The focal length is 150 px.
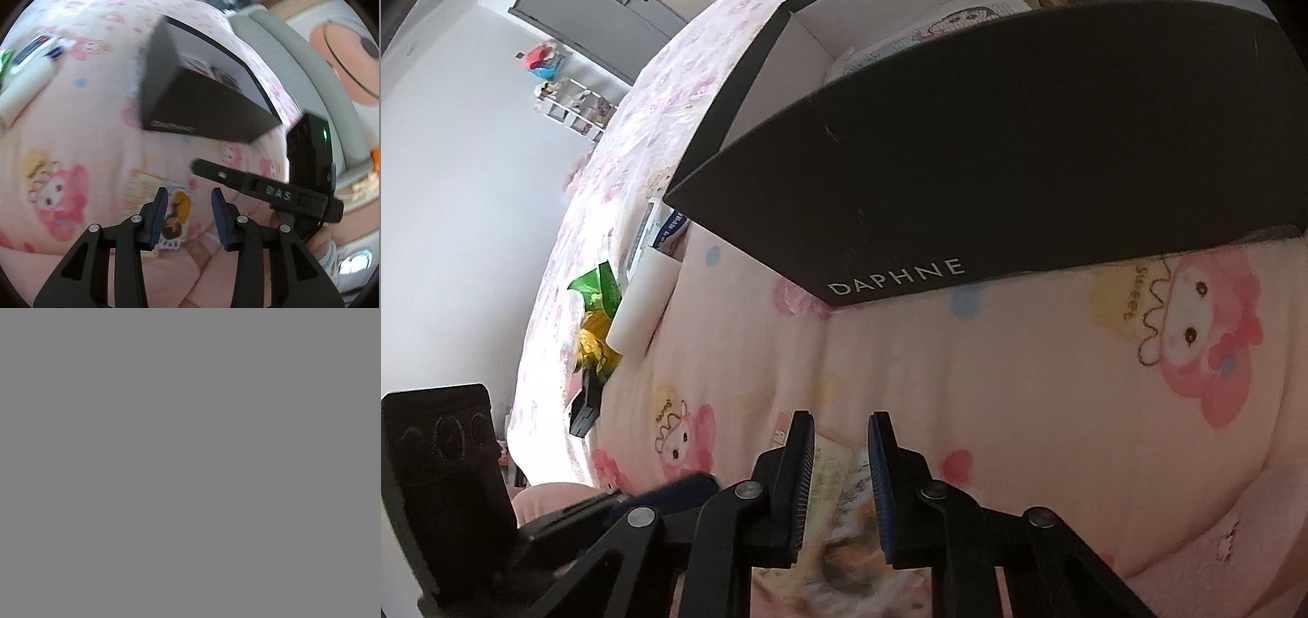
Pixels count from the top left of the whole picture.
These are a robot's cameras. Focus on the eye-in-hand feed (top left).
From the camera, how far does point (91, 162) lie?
0.464 ft

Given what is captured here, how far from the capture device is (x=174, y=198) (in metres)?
0.208

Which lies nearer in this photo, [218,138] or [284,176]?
[218,138]

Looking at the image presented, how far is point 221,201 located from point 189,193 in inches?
5.19

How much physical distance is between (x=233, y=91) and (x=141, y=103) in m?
0.142

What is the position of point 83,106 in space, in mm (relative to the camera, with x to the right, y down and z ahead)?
(-139, -64, 149)

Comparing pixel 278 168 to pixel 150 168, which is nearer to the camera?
pixel 150 168

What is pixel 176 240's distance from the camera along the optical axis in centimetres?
19.4

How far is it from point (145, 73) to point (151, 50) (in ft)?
0.174

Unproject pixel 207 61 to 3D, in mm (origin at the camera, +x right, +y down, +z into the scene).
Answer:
(54, -266, 357)

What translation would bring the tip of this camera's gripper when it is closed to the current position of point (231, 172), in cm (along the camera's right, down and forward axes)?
(4.2, -1.7, 0.5)

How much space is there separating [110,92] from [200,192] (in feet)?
0.707

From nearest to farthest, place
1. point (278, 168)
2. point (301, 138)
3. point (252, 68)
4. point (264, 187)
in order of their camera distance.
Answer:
point (264, 187), point (301, 138), point (278, 168), point (252, 68)

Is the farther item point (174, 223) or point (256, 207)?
point (256, 207)

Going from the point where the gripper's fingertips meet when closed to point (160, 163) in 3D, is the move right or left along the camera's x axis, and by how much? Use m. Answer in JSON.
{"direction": "left", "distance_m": 0.041}

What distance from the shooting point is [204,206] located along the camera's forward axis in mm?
240

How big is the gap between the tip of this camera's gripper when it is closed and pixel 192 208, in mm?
108

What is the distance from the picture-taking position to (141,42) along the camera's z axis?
26.7 cm

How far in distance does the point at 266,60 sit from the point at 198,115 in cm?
86.2

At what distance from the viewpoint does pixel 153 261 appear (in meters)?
0.148

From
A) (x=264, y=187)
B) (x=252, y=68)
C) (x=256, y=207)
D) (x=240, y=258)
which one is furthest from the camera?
(x=252, y=68)

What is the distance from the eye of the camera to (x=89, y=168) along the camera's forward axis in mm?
138

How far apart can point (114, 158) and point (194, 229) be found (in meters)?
0.173

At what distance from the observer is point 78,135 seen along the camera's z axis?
0.137m

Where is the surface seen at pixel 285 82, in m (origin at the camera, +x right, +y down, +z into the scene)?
(0.550, -0.411, 0.622)

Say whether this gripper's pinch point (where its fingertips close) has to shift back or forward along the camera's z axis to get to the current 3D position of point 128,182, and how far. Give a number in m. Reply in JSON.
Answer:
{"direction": "forward", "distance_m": 0.037}

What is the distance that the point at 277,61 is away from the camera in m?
0.646
